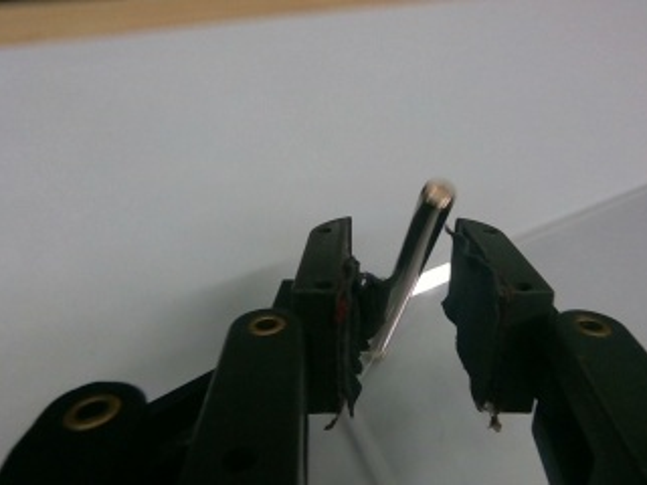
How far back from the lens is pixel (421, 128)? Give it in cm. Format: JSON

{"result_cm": 20.2}

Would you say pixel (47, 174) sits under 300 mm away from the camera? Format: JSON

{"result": true}

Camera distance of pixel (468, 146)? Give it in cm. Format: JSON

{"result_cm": 19.7}

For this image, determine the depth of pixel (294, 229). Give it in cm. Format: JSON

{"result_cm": 16.0}

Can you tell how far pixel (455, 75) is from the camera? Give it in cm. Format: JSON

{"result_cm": 23.3}

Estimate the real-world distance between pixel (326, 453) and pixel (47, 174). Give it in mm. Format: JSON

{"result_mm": 137}

